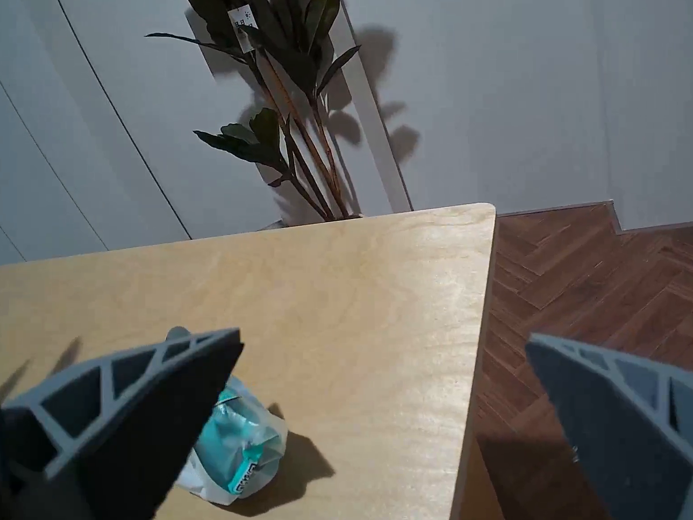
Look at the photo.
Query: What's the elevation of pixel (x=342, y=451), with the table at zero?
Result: It's 0.0 centimeters up.
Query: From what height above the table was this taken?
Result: It's 24.1 centimeters up.
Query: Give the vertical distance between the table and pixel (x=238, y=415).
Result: It's 6.2 centimeters up.
